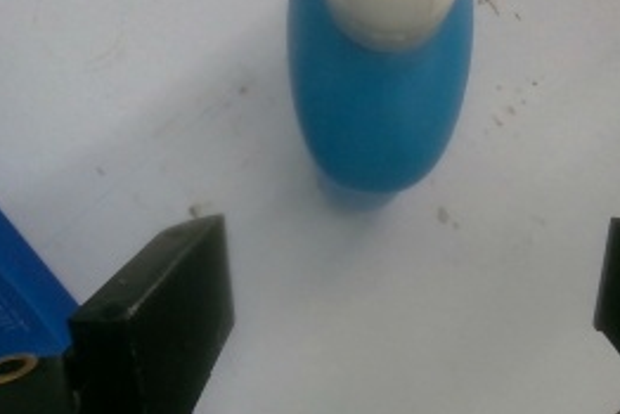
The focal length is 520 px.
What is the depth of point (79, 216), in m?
0.291
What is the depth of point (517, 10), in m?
0.305
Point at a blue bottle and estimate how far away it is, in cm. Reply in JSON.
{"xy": [379, 1], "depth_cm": 11.1}
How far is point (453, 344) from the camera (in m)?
0.303
